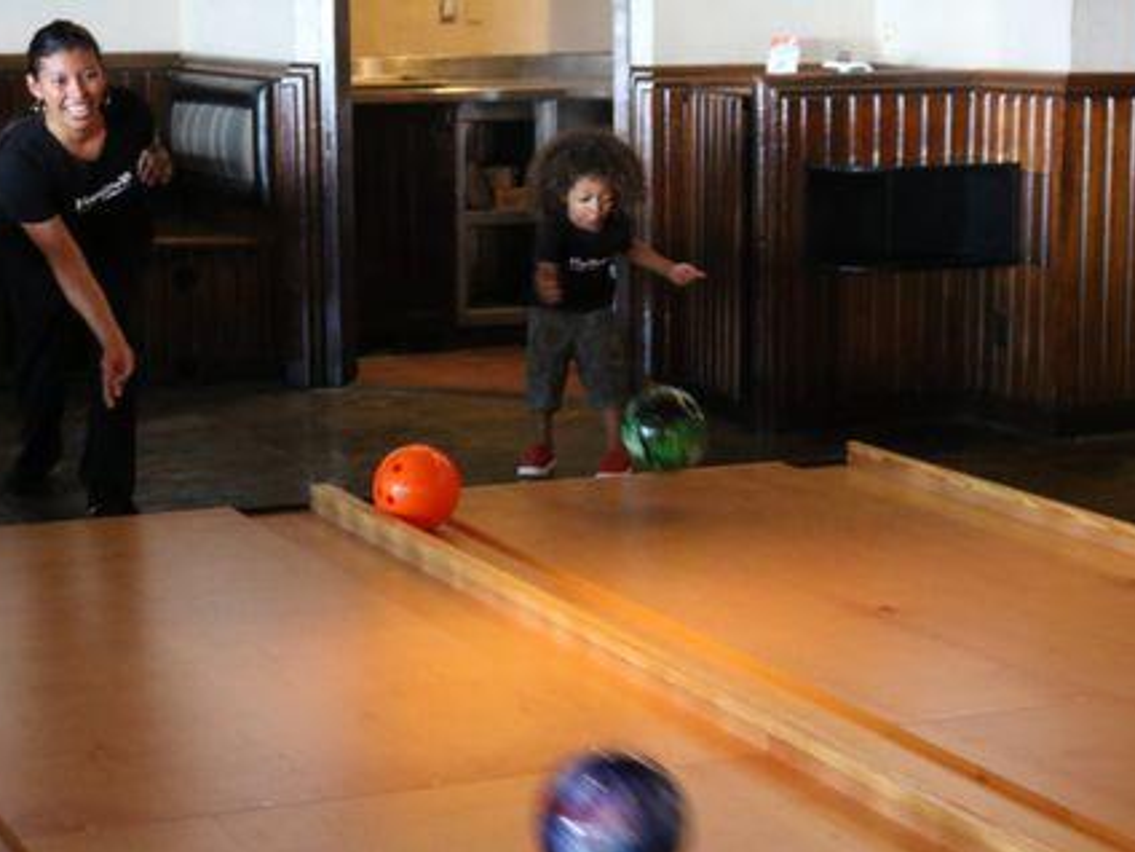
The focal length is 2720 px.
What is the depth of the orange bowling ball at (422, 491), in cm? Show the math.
Opposite edges: (370, 485), (463, 485)
True size: about 19.3 cm
Size in the image = 463 - 370 = 93 px
Distance = focal length * true size / size in the image = 2720 * 19.3 / 93 = 564.5 cm
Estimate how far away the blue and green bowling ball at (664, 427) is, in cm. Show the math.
Opposite edges: (620, 428), (707, 428)
True size: about 21.5 cm
Size in the image = 707 - 620 = 87 px
Distance = focal length * true size / size in the image = 2720 * 21.5 / 87 = 672.2 cm
